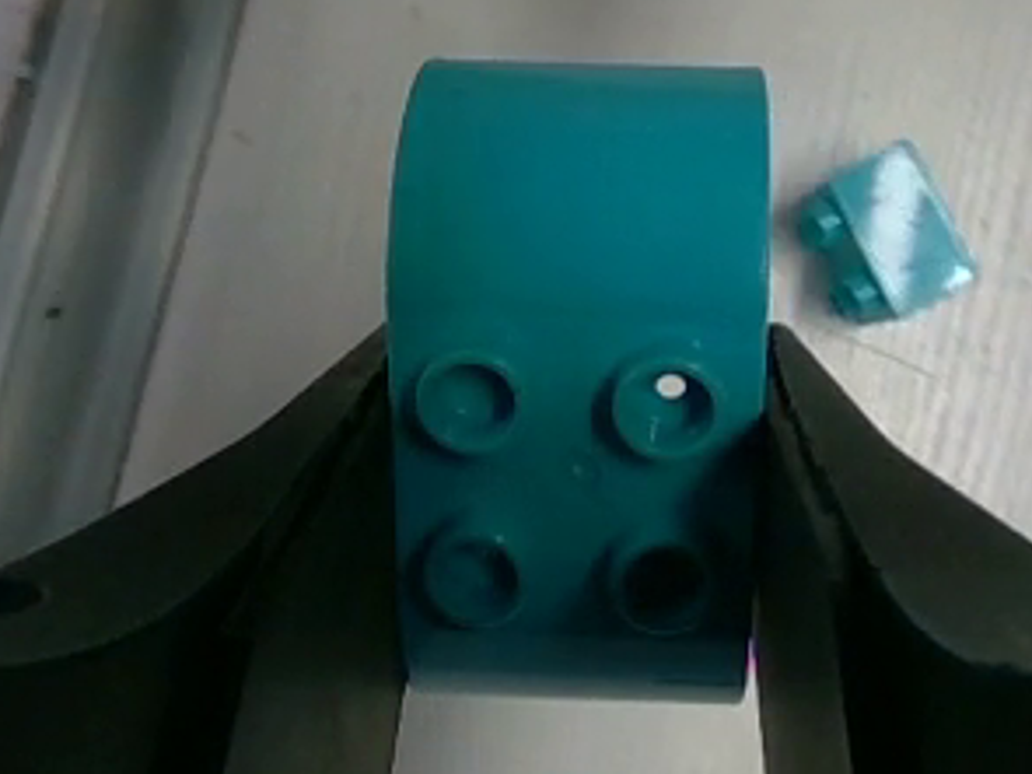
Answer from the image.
the teal-blue curved lego long side = 0.06 meters.
the teal-blue curved lego aperture needed = 0.03 meters.
